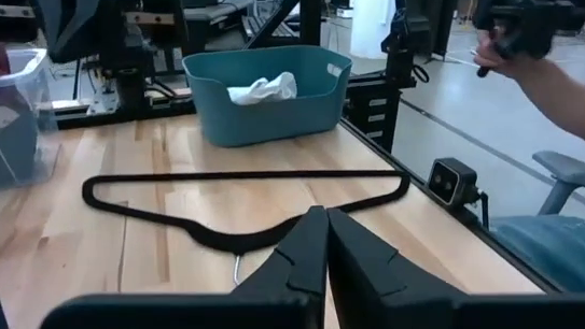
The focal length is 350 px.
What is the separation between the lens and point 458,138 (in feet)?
8.068

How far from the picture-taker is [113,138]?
23.75 inches

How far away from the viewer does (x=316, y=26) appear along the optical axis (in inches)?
29.12

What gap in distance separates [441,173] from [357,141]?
197mm

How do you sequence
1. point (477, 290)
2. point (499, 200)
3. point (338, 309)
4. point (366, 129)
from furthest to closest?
1. point (499, 200)
2. point (366, 129)
3. point (477, 290)
4. point (338, 309)

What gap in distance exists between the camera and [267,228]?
393mm

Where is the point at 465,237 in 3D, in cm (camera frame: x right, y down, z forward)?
(19.1, 8.0, 38.1)

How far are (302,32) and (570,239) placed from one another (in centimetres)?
62.1

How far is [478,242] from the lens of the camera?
0.375m

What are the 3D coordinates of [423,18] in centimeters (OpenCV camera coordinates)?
(28.7, -31.9, 75.4)

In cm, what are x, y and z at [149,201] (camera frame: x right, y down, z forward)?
(-18.1, 4.7, 44.0)

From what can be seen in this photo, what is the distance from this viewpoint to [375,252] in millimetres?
75

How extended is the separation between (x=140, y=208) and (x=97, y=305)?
0.426m

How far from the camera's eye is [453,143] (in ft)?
7.850

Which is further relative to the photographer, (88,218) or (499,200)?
(499,200)

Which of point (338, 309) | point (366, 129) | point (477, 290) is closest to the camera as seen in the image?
point (338, 309)

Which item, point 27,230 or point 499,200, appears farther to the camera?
point 499,200

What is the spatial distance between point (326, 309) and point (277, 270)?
0.258m

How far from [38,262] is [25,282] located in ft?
0.084

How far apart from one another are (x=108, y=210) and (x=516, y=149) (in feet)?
8.381

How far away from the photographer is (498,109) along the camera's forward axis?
9.774 feet

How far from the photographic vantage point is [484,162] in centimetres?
216.2

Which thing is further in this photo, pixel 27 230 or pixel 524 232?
pixel 524 232
